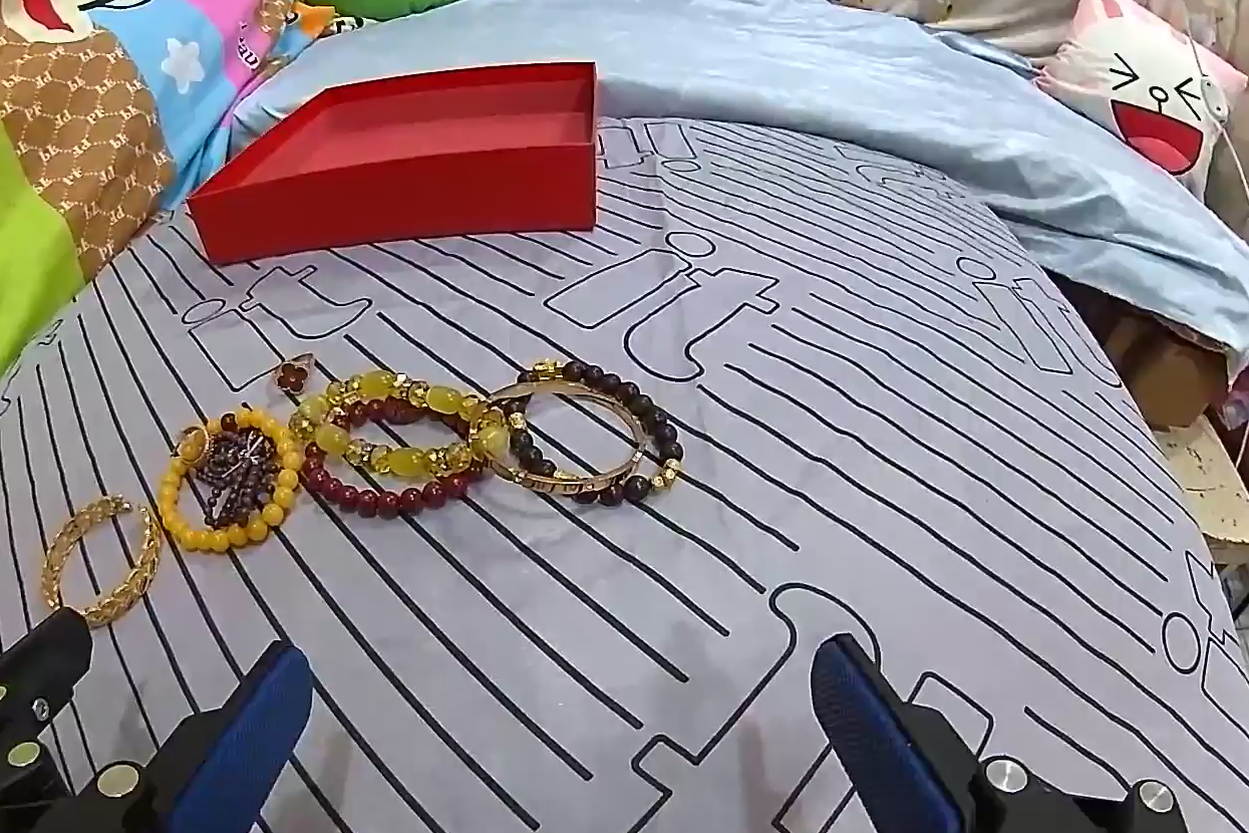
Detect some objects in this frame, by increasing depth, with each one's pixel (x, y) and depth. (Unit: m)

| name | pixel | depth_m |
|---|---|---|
| gold bracelet | [108, 607] | 0.172 |
| gold bracelet | [558, 482] | 0.200 |
| dark red bead bracelet | [317, 480] | 0.205 |
| black bead bracelet | [663, 436] | 0.210 |
| red box | [508, 148] | 0.279 |

